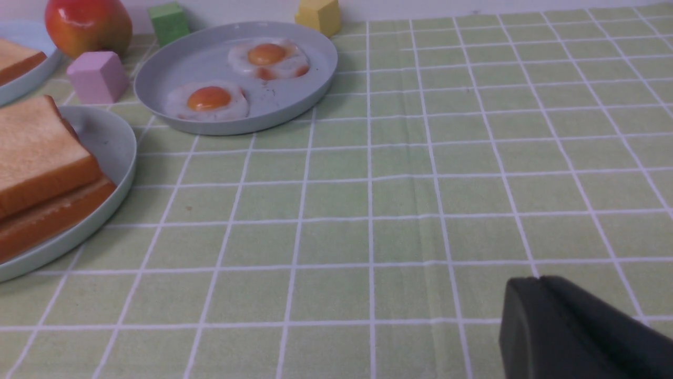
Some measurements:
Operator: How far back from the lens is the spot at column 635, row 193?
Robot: 32 centimeters
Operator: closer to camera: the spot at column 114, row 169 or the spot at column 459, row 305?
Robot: The spot at column 459, row 305
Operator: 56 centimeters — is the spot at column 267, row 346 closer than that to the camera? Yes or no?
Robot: Yes
